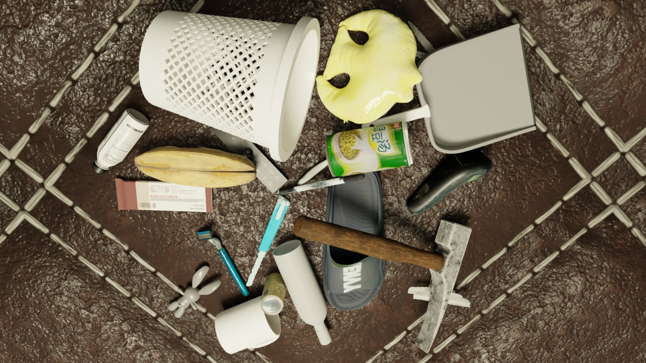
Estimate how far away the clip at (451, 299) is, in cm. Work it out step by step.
Edge pixels: (407, 291), (469, 300)
True size parallel to the image plane ≈ 10.9 cm
Apparent size = √((469 − 407)² + (300 − 291)²) = 63 px
Focal length ≈ 460 px
Distance = focal length × true size ÷ apparent size = 460 × 10.9 ÷ 63 = 79.6 cm
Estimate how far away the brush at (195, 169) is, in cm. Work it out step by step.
Edge pixels: (134, 161), (255, 171)
True size parallel to the image plane ≈ 19.2 cm
Apparent size = √((255 − 134)² + (171 − 161)²) = 121 px
Distance = focal length × true size ÷ apparent size = 460 × 19.2 ÷ 121 = 73.0 cm
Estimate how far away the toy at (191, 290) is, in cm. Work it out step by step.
Edge pixels: (174, 316), (219, 279)
True size parallel to the image plane ≈ 10.2 cm
Apparent size = √((219 − 174)² + (316 − 279)²) = 58 px
Distance = focal length × true size ÷ apparent size = 460 × 10.2 ÷ 58 = 80.9 cm
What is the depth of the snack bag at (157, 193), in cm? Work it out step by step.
Edge pixels: (116, 193), (212, 197)
True size parallel to the image plane ≈ 15.9 cm
Apparent size = √((212 − 116)² + (197 − 193)²) = 96 px
Distance = focal length × true size ÷ apparent size = 460 × 15.9 ÷ 96 = 76.2 cm
